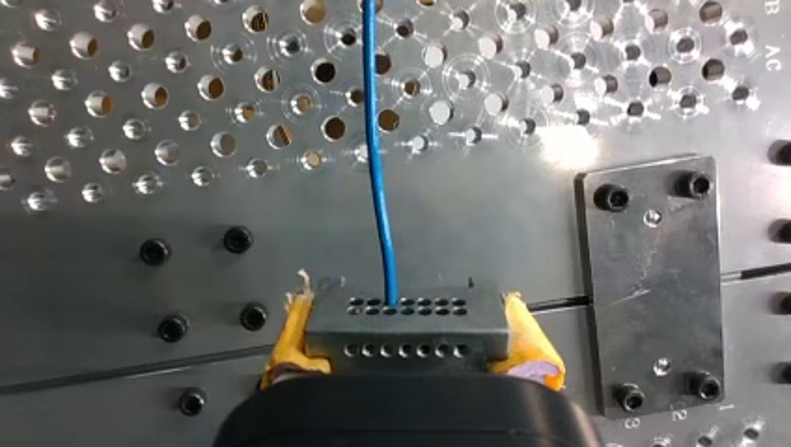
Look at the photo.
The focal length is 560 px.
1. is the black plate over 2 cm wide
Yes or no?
yes
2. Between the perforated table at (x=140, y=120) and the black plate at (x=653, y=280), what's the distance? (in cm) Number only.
19.9
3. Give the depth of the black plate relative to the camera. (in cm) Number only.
21.7
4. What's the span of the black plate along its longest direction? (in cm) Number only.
10.1
